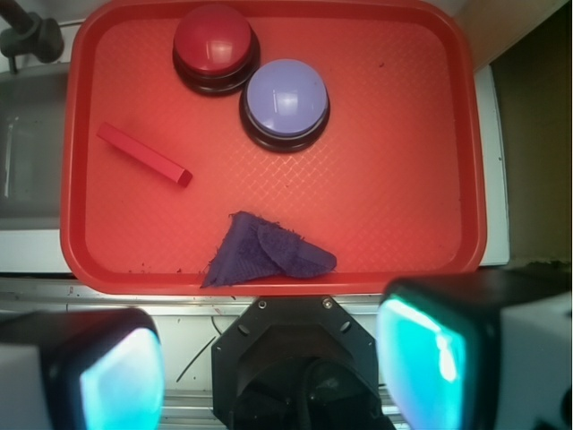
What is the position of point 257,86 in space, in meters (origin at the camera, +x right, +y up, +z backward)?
(-0.013, 0.116, -0.254)

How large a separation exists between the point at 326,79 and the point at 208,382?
32.0 centimetres

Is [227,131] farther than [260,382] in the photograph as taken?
Yes

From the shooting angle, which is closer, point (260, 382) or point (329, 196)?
point (260, 382)

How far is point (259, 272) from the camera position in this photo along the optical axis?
26.6 cm

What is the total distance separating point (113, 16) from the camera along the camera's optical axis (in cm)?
28.7

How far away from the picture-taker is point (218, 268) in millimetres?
267

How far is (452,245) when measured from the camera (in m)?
0.29

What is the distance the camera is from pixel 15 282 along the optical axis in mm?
279

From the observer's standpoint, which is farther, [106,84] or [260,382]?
[106,84]

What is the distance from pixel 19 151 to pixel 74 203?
100 millimetres

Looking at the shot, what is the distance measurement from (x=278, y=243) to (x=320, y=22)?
0.763 ft

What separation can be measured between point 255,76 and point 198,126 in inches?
2.96

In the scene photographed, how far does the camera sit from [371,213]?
28.8 centimetres

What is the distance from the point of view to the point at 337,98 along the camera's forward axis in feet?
0.96

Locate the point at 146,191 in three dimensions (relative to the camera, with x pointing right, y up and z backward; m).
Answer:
(-0.122, 0.027, -0.285)

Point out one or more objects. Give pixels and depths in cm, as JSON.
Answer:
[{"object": "red tray", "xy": [403, 179], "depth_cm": 29.1}, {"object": "crumpled blue-purple cloth", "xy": [269, 251], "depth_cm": 26.2}, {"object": "long narrow red block", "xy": [143, 154], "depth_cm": 25.9}, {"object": "pale blue-lavender button", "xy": [286, 100], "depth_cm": 25.3}, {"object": "red button", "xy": [215, 40], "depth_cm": 25.7}]

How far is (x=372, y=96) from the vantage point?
0.29 m
